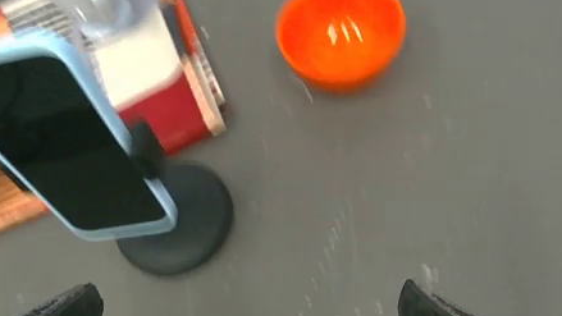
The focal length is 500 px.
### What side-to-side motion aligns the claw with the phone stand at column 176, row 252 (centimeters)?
left: 7.1

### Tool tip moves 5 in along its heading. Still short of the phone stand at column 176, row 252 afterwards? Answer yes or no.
Yes.

